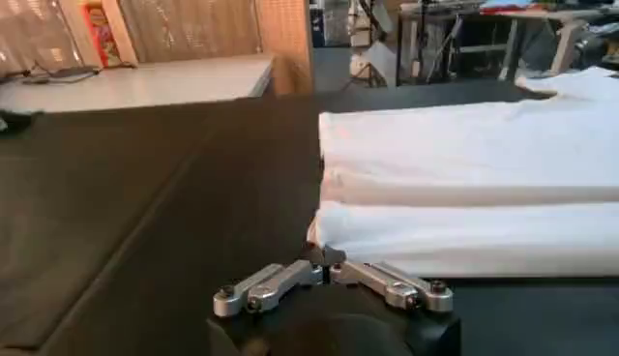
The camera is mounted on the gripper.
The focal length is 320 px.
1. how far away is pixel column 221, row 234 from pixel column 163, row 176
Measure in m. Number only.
0.151
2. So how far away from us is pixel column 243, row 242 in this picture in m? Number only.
0.270
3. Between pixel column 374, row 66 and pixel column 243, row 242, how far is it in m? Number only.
3.173
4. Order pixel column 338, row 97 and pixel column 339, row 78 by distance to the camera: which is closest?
pixel column 338, row 97
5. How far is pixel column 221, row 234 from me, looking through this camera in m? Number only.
0.280
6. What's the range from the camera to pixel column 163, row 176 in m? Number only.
0.384
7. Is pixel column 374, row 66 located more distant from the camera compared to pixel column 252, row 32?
yep
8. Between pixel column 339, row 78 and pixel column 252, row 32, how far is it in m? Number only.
2.882
